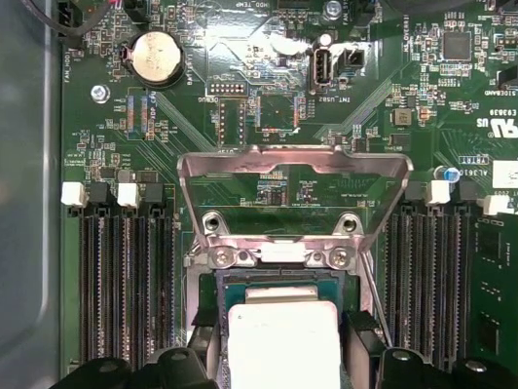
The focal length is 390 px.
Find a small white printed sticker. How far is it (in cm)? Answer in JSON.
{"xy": [507, 175], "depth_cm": 16.0}
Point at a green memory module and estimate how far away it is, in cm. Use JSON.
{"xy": [499, 289], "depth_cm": 13.7}
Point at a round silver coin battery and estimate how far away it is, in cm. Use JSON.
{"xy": [153, 56], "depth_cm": 15.3}
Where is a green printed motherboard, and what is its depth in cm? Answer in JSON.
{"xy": [240, 63], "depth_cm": 15.9}
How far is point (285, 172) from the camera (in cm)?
15.9
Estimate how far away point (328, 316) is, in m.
0.142
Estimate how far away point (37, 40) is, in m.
0.146
